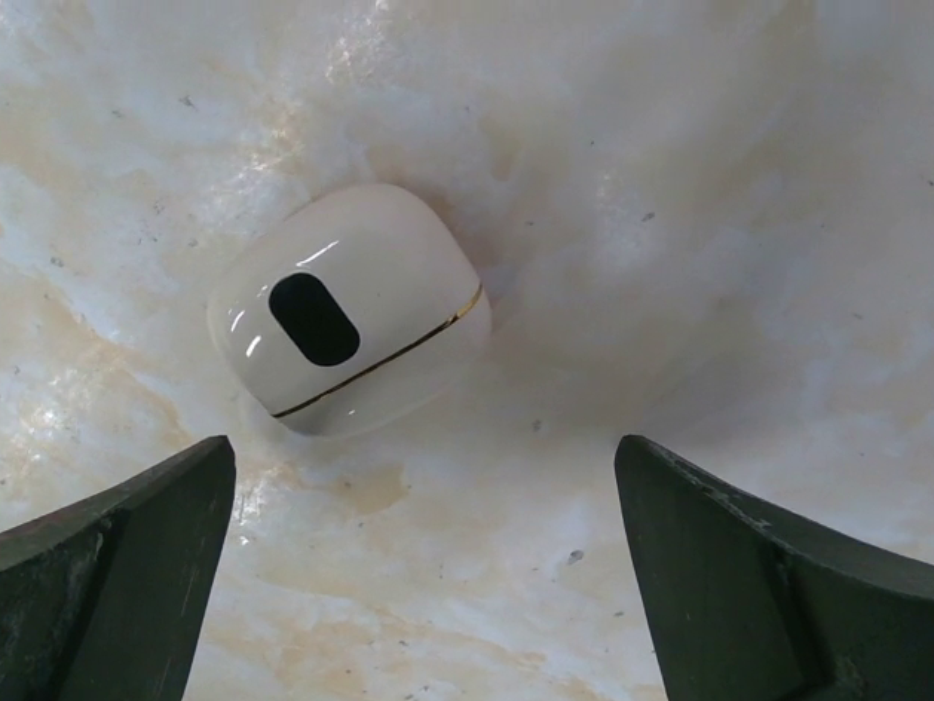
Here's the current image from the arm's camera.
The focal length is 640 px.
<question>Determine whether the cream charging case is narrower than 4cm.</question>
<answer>no</answer>
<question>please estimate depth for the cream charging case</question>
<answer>12.4cm</answer>
